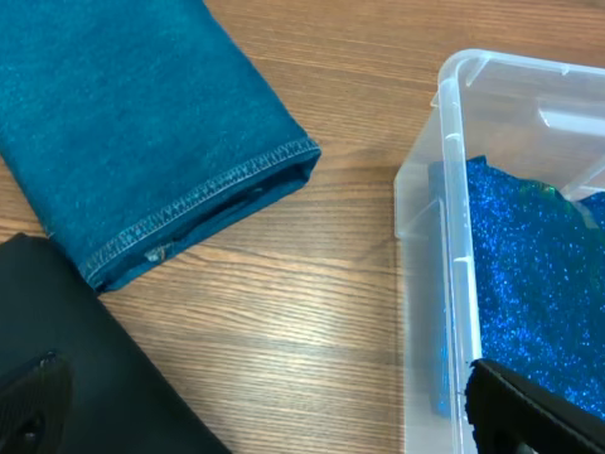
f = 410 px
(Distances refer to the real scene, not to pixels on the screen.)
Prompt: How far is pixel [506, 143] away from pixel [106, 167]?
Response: They're about 32.2 cm apart.

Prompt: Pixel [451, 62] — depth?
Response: Somewhere near 28.6 cm.

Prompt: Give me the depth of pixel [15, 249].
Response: Maybe 27.3 cm.

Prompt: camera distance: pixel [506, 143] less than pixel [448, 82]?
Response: No.

